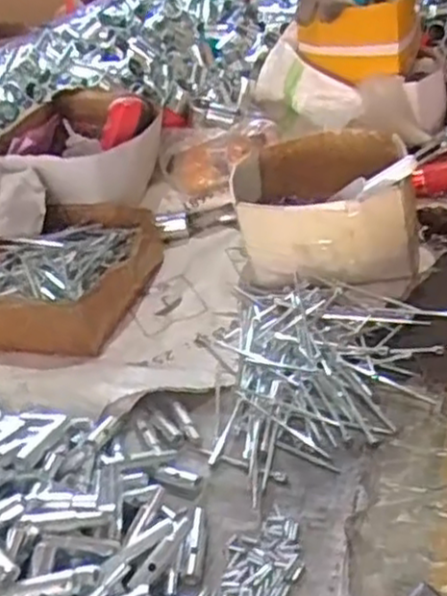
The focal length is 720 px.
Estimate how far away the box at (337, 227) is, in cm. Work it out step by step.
Opposite edges: (233, 203), (415, 203)
Physical size: about 17.2 cm
Size in pixels = 415 - 233 = 182 px
Depth = focal length * physical size / size in pixels = 720 * 17.2 / 182 = 68.0 cm
